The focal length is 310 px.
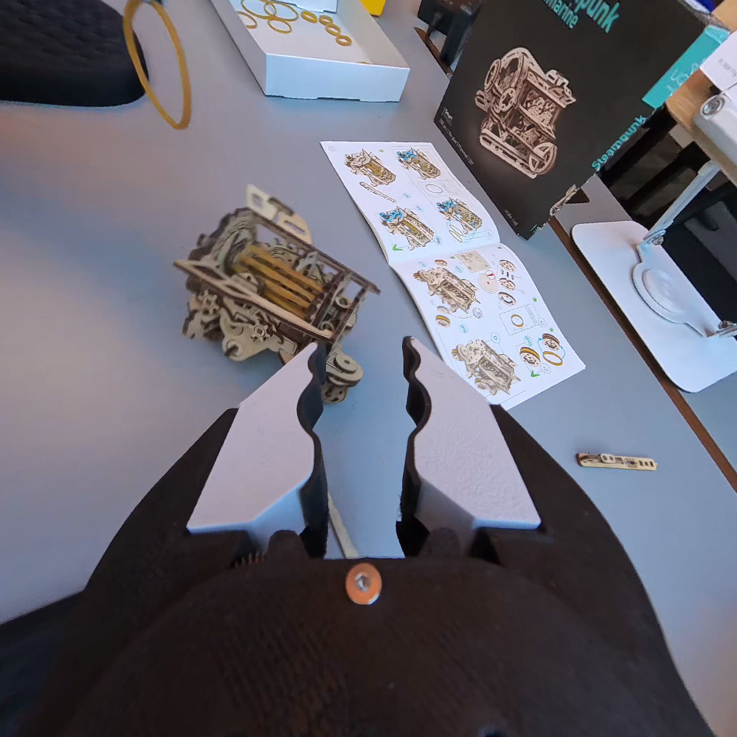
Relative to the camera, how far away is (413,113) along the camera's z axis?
14.96 inches

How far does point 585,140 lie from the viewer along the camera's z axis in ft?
0.863

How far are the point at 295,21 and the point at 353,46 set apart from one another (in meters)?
0.074

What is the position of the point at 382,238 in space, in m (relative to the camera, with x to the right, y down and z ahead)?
(0.012, -0.113, 0.270)

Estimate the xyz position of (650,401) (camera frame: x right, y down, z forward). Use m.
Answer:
(0.273, 0.032, 0.299)

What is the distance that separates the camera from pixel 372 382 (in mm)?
220

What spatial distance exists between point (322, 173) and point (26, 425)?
281 millimetres

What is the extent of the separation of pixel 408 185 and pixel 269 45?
230mm

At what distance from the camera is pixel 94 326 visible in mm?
181

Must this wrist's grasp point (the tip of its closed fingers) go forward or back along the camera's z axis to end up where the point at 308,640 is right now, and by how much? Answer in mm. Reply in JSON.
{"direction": "back", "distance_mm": 109}

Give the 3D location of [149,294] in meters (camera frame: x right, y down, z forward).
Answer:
(-0.140, -0.047, 0.198)

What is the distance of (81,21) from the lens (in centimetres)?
24.9

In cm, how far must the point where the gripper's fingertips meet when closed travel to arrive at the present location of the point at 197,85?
32.3

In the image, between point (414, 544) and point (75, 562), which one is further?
point (414, 544)

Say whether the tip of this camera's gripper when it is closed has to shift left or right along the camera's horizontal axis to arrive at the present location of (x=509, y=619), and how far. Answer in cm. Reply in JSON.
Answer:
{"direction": "right", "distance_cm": 2.3}

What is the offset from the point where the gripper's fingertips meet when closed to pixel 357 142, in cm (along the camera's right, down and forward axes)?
(-1.0, -22.2, 17.0)

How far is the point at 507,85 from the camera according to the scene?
11.80 inches

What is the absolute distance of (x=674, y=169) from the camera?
1.378m

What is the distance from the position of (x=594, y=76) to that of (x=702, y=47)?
0.207ft

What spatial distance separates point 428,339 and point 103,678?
23.5 centimetres

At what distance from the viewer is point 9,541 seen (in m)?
0.137

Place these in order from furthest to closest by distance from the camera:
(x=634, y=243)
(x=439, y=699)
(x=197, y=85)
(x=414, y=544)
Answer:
1. (x=634, y=243)
2. (x=197, y=85)
3. (x=414, y=544)
4. (x=439, y=699)

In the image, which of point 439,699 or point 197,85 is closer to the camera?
point 439,699

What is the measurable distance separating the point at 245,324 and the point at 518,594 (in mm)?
151

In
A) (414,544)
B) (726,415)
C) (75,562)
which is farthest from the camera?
(726,415)

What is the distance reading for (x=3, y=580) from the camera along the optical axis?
132 millimetres

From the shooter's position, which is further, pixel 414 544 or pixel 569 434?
pixel 569 434
